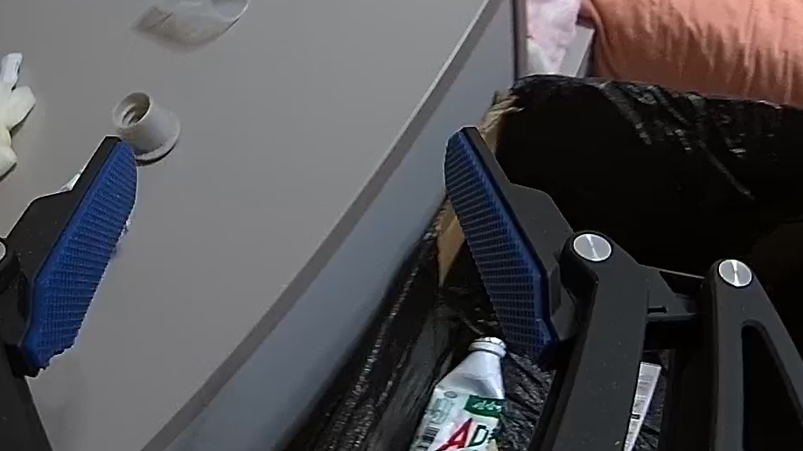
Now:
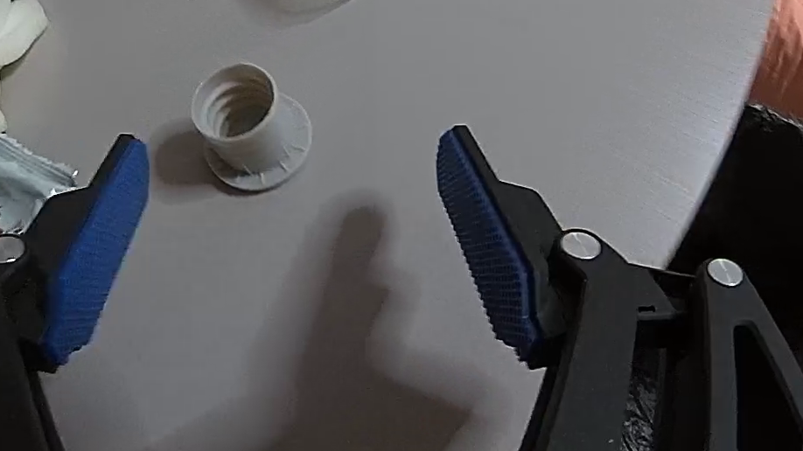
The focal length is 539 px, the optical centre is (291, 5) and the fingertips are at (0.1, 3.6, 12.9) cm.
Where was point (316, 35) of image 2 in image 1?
[194, 65]
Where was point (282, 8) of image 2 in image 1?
[187, 42]
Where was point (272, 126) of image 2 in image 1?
[152, 117]
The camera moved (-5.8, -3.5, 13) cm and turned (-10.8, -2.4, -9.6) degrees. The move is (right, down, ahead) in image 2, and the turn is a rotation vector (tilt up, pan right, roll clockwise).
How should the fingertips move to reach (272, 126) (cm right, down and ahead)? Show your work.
Same point in image 1: (152, 117)
Lens distortion: small
Corrected for the turn = (152, 117) rotated by (10.8, 2.4, 9.6) degrees = (170, -8)
Disparity in y = -8 - 126 = -134 px
Pixels from centre = -8 - 5 = -13 px
Depth = (focal length × move down - pixels from centre × move ahead) / disparity = (539 × (-3.5) - (-13) × 13) / (-134) = (-1886.5 - (-169)) / (-134) = -1717.5 / (-134) = 12.8 cm
Right of the camera = (x - centre x) × depth / focal length = (272 - 291) × 12.8 / 539 = -0.5 cm
Down from the camera = (y - centre y) × depth / focal length = (126 - 5) × 12.8 / 539 = 2.9 cm
Offset = (right, down, depth) - fingertips = (-0.5, 2.9, 12.8) - (0.1, 3.6, 12.9) = (-0.6, -0.7, -0.1) cm
Would closing now pinch that exact spot? yes
